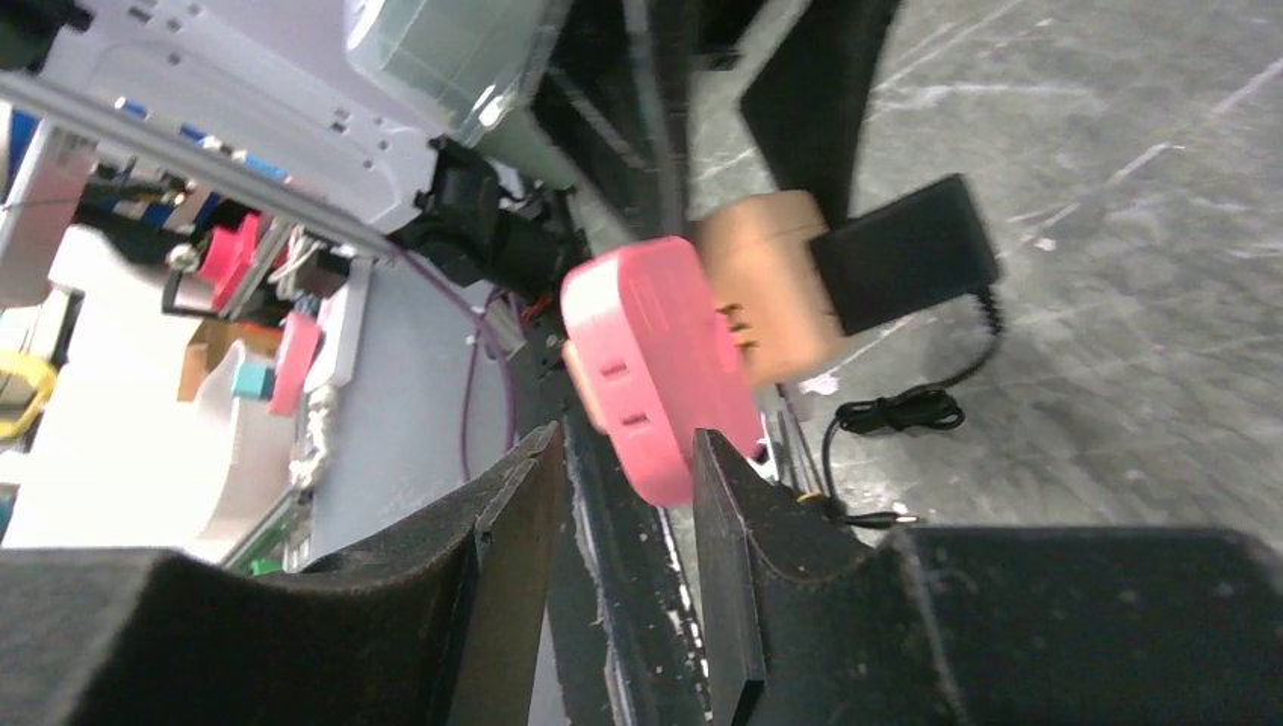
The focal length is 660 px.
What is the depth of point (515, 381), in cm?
56.9
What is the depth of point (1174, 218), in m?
0.27
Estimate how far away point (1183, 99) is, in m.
0.28
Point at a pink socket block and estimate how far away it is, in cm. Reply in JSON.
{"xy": [652, 362], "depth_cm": 15.8}
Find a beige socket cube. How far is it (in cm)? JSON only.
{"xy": [755, 235], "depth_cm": 19.8}
